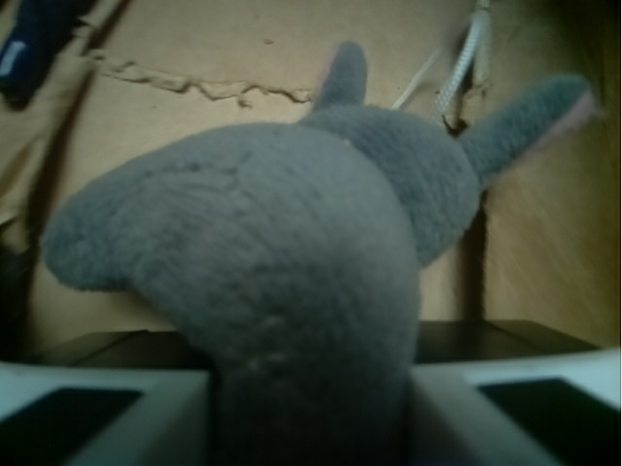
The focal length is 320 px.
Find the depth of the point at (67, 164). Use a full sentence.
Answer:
The camera's distance to the point at (67, 164) comes out to 69 millimetres.
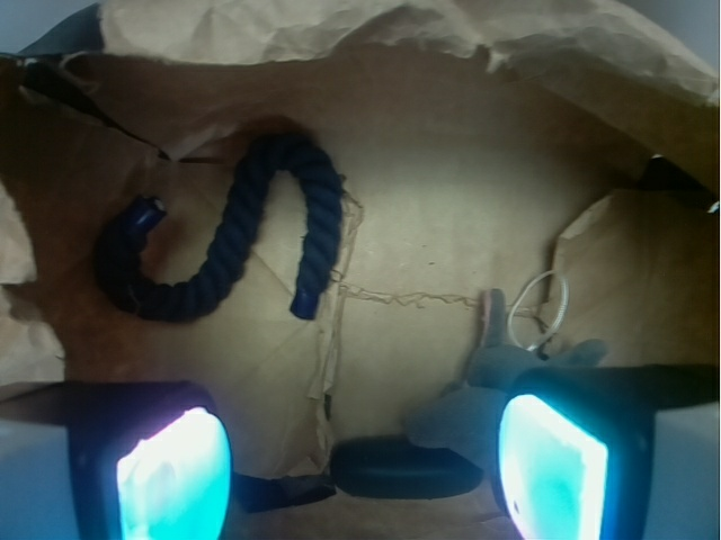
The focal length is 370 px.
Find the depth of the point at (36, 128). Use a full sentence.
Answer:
The camera's distance to the point at (36, 128) comes out to 106 millimetres.
